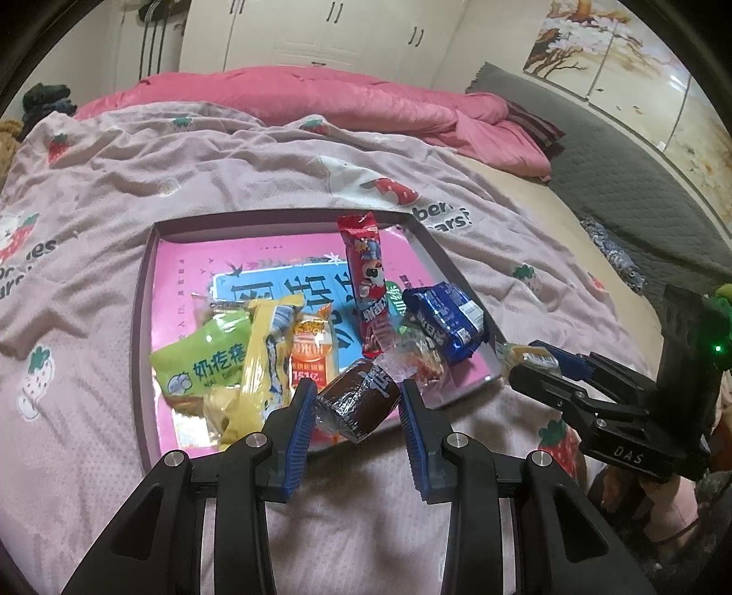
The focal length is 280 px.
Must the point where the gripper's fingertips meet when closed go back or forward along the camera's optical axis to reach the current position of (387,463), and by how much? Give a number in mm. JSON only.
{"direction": "forward", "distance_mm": 48}

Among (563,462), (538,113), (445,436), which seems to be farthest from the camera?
(538,113)

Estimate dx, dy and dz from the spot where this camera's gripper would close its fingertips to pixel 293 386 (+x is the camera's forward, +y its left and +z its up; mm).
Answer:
(37, 41, -10)

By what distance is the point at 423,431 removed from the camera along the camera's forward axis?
85mm

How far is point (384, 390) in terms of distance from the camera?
11.0 centimetres

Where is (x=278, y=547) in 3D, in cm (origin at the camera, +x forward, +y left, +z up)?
(12.2, 4.9, -14.1)

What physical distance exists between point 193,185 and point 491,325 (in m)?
0.391

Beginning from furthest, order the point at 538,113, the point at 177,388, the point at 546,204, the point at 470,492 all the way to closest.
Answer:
the point at 538,113 > the point at 546,204 > the point at 177,388 > the point at 470,492

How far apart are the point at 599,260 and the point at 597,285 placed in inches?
19.42

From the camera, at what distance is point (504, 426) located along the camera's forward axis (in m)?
0.220

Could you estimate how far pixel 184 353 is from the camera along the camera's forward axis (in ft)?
0.499

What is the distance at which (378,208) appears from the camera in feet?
1.235

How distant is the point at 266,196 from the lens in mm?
326

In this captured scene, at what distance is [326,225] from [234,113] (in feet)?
1.278

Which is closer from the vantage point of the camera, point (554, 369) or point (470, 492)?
point (470, 492)

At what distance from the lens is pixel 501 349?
0.180 m

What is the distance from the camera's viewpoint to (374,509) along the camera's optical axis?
0.508ft

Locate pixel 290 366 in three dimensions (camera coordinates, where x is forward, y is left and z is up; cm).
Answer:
(17.0, 4.4, -3.3)

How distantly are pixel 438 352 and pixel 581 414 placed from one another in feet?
0.390

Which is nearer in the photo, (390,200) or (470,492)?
(470,492)

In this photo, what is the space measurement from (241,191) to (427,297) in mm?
260

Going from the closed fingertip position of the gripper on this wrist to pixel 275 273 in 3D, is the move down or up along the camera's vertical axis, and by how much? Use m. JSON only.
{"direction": "up", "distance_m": 0.073}

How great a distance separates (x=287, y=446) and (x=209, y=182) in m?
0.351

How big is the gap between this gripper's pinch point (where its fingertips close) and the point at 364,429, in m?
0.032

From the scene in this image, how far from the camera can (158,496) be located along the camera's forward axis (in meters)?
0.050

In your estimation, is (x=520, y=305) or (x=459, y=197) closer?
(x=520, y=305)

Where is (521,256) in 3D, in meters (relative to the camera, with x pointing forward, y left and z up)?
(0.380, -0.250, 0.089)
